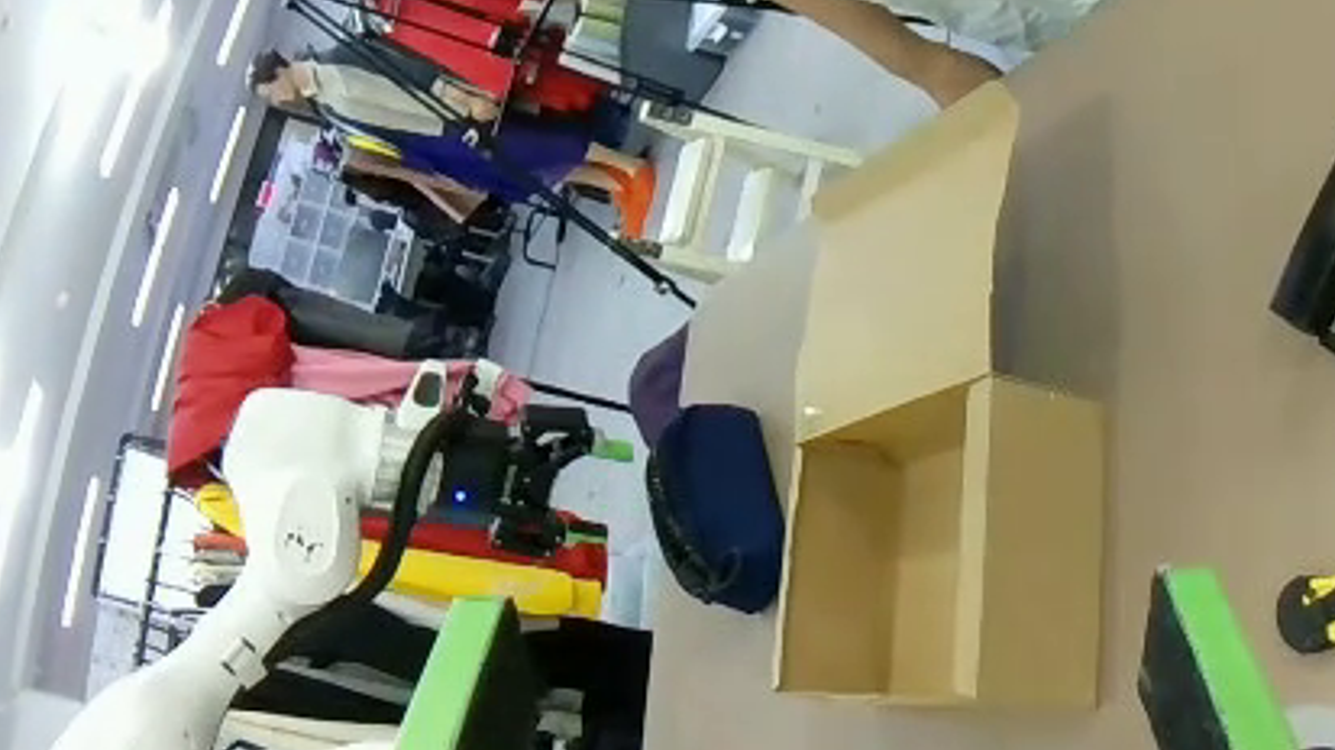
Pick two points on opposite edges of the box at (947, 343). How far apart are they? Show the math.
Physical size ≈ 40.0 cm
Endpoints: (934, 702), (956, 108)
Size in the image = √((956 − 934)² + (702 − 108)²) = 594 px
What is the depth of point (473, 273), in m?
6.685
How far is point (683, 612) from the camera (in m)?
1.165
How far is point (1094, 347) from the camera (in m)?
0.700
